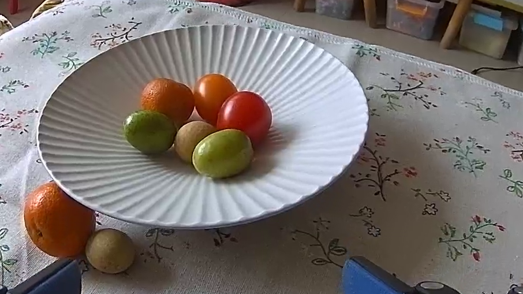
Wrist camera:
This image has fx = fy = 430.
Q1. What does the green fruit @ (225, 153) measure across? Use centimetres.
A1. 3.5 centimeters

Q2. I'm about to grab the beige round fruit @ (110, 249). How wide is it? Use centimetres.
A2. 2.6 centimeters

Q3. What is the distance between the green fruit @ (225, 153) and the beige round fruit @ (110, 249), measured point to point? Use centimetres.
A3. 8.3 centimeters

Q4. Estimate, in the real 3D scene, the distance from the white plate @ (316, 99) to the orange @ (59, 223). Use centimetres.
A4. 18.1 centimeters

